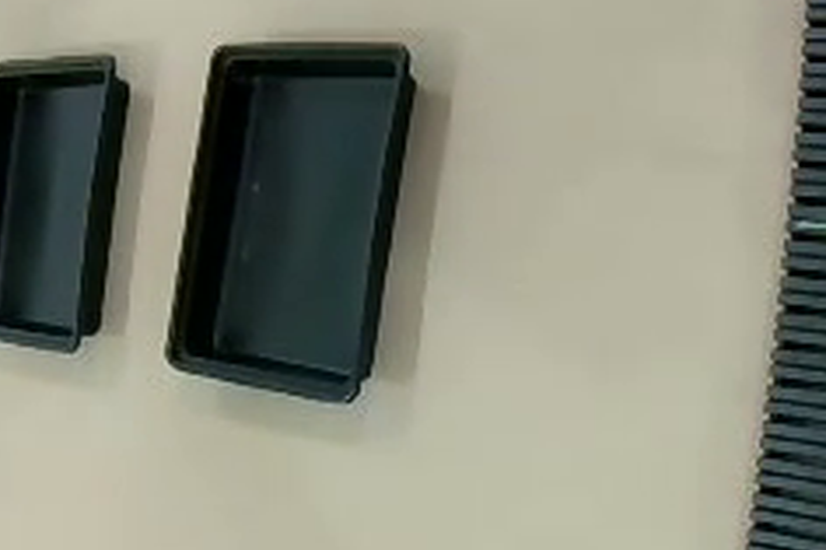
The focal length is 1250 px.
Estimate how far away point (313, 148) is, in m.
0.695
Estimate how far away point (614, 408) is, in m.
0.596
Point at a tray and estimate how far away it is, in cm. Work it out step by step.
Pixel: (299, 166)
Edge pixels: (265, 388), (315, 48)
Apparent span = sqrt((315 - 265)**2 + (388 - 48)**2) = 344 px
Real span ~ 18.9 cm
Depth = focal length * real span / apparent span = 1250 * 18.9 / 344 = 68.7 cm
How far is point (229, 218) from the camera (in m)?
0.723
